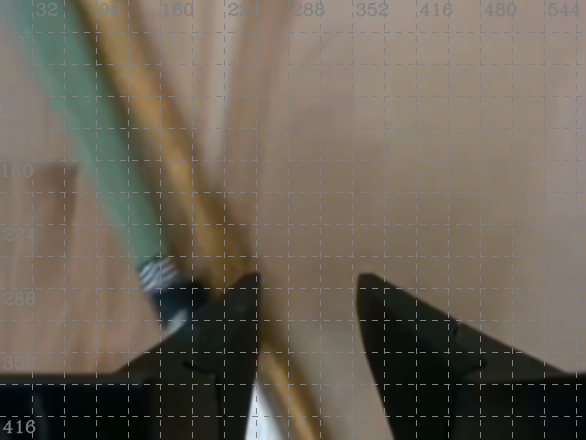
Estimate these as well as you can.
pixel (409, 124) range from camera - 11 cm.
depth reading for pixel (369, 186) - 12 cm.
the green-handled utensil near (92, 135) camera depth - 11 cm.
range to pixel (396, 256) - 12 cm.
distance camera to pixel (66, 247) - 12 cm.
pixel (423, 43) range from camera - 11 cm.
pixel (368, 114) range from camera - 11 cm.
